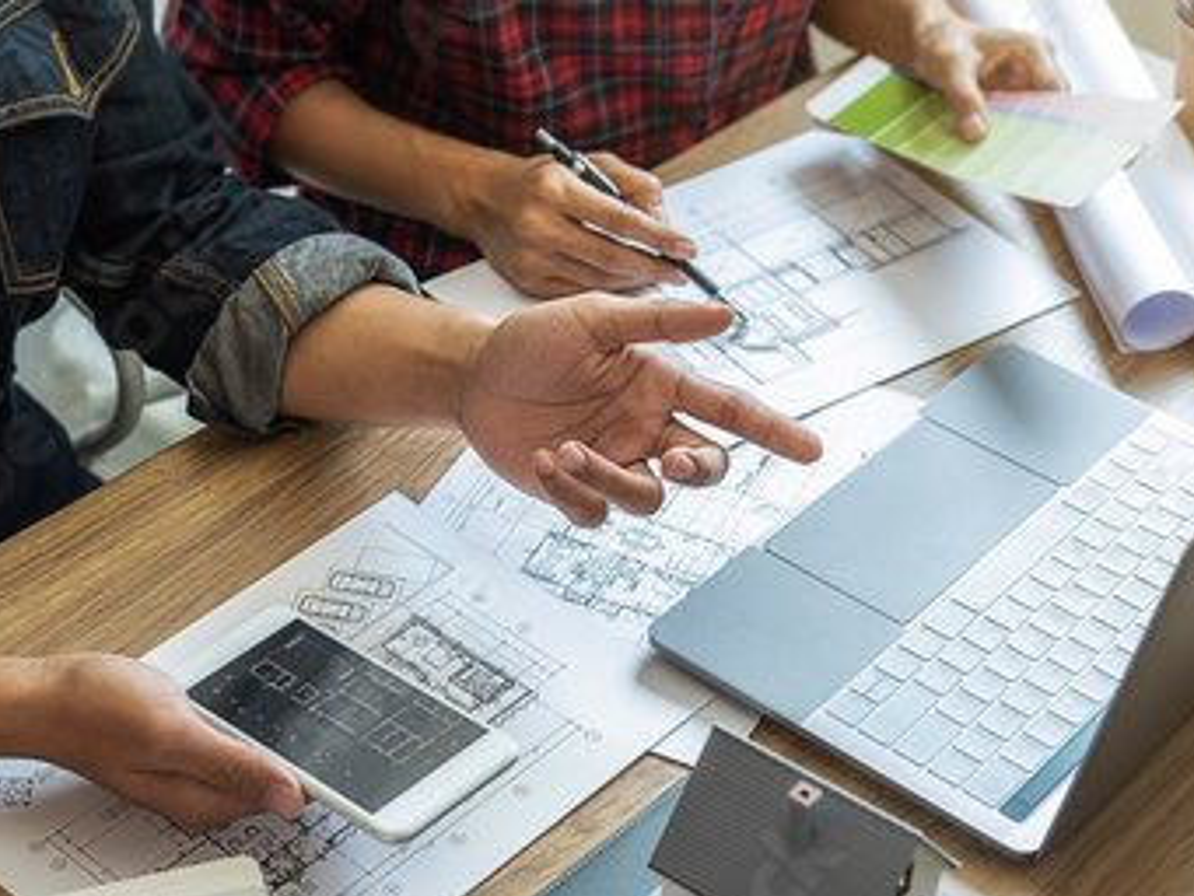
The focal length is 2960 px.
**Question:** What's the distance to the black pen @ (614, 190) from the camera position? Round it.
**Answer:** approximately 1.6 m

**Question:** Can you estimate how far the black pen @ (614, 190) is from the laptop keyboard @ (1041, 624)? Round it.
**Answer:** approximately 0.4 m

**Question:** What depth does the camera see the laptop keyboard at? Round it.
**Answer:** approximately 1.3 m

